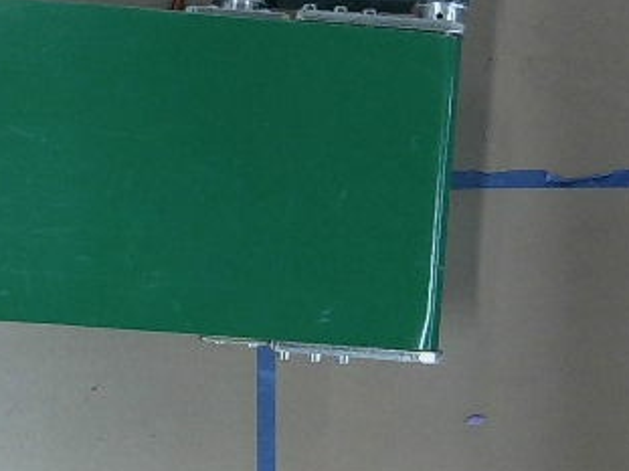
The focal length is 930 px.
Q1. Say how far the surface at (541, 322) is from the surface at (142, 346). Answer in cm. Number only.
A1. 22.0

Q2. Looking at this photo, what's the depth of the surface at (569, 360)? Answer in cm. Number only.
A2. 53.1

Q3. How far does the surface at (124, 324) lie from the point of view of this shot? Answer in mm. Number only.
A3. 431

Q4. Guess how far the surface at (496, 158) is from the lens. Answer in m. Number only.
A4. 0.523

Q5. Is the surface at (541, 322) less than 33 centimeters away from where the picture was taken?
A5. no

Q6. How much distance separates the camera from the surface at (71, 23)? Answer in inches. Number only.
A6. 16.7

